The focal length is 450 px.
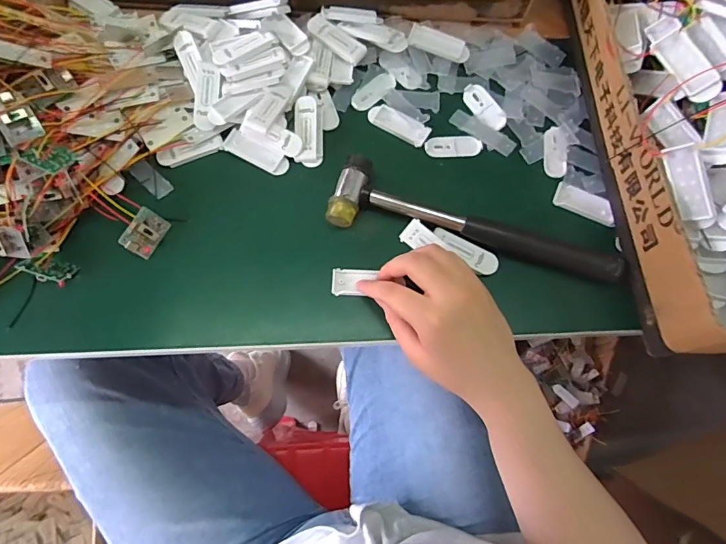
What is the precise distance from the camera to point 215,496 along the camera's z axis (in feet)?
1.533

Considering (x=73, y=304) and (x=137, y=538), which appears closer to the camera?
(x=73, y=304)

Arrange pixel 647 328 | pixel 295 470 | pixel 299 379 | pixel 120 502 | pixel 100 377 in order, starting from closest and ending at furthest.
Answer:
pixel 647 328
pixel 120 502
pixel 100 377
pixel 295 470
pixel 299 379

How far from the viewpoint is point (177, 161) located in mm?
384

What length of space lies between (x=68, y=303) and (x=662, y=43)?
492 mm

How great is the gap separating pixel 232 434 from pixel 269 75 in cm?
41.0

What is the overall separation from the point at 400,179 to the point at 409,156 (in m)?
0.024

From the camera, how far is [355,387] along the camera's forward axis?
1.629 feet

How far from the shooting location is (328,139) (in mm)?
399

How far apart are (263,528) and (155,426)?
0.524 feet

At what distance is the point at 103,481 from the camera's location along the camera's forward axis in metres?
0.446

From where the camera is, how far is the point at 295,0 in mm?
411

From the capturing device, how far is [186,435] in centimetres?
49.3

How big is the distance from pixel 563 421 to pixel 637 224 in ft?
2.559

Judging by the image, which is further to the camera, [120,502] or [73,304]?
[120,502]

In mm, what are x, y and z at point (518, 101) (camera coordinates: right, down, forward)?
(139, -154, 406)

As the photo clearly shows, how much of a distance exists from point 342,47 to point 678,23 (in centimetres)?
25.9

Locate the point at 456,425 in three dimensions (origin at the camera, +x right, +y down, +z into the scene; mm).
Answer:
(91, 150, 440)

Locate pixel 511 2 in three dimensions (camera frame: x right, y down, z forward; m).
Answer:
(0.135, -0.246, 0.412)

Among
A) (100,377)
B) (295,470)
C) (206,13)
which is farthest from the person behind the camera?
(295,470)

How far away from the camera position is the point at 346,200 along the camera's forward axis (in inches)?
14.19

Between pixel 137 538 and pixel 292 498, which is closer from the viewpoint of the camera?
pixel 137 538

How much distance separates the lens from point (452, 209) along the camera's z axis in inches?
15.22
